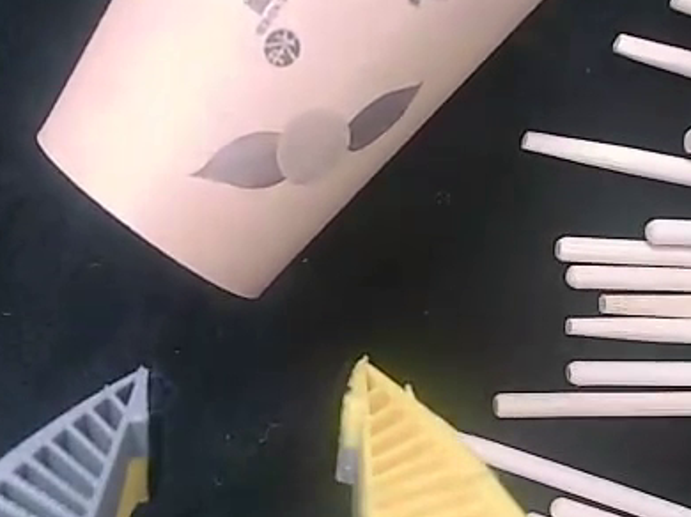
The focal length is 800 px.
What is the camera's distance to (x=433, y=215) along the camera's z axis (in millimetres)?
189

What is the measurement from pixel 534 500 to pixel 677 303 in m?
0.055

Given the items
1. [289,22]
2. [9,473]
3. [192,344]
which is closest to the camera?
[9,473]

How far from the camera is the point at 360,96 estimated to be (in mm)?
133

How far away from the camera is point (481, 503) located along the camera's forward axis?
0.102m

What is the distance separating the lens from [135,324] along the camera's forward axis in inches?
7.13

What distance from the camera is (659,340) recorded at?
0.194 m

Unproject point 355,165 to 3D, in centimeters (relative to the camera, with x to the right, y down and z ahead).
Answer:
(0.2, -1.6, 14.3)

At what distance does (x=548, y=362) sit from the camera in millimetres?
192

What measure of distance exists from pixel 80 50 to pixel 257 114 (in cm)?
7.5

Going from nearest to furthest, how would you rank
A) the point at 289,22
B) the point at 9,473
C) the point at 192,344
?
the point at 9,473
the point at 289,22
the point at 192,344

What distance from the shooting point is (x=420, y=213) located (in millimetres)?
189

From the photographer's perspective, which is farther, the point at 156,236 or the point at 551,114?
the point at 551,114

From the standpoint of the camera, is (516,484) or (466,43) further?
(516,484)

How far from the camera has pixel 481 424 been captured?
190mm

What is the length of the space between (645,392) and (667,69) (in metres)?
0.073

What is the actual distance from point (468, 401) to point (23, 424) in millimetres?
103

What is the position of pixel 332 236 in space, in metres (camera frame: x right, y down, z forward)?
(-0.003, -0.005, 0.187)

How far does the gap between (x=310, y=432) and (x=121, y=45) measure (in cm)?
9.7

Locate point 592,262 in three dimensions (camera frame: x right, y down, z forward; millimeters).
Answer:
(55, 1, 192)

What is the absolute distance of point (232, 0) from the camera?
0.408ft

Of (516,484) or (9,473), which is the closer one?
(9,473)

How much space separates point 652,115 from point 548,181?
2.8 cm
